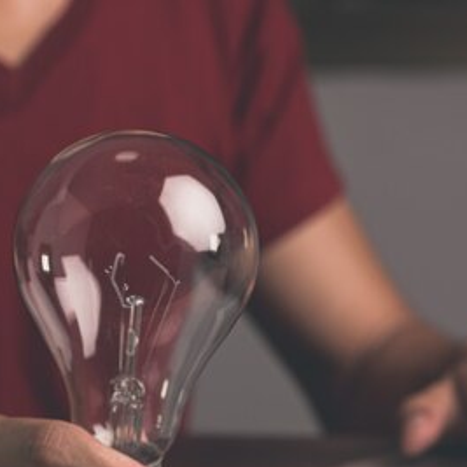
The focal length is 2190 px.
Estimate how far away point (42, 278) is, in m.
0.587
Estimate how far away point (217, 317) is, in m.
0.607
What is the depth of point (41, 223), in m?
0.582
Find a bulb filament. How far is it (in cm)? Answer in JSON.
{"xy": [128, 371], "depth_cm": 60.3}
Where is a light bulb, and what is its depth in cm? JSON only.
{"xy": [133, 278], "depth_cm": 58.8}
